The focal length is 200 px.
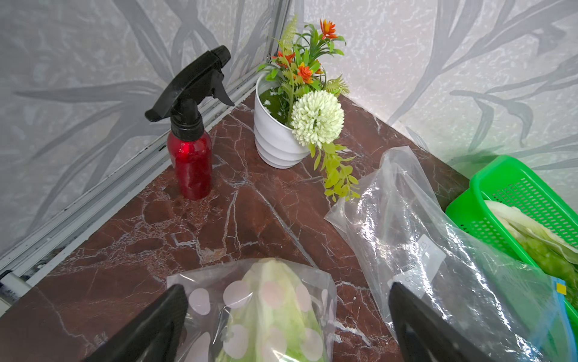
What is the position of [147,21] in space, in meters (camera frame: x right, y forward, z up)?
(-0.183, 0.262, 0.192)

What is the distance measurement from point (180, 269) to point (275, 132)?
21.0cm

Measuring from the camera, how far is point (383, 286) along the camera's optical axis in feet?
1.081

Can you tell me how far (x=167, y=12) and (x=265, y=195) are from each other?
0.280 meters

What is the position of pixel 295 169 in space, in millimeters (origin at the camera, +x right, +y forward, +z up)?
(13, 389, 18)

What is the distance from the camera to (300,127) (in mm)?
237

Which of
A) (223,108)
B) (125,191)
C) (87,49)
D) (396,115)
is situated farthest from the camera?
(396,115)

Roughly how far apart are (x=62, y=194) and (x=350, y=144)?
50.3cm

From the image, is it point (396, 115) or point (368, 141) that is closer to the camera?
point (368, 141)

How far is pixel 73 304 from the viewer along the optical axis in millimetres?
214

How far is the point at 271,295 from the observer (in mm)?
201

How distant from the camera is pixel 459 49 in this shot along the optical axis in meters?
0.427

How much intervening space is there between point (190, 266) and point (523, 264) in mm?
518

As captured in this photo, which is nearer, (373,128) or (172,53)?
(172,53)

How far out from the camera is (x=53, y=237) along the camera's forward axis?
0.256 m

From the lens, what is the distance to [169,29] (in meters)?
0.295

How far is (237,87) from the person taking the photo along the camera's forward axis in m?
0.481

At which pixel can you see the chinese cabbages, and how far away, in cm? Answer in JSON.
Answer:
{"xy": [272, 300], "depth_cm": 19.8}
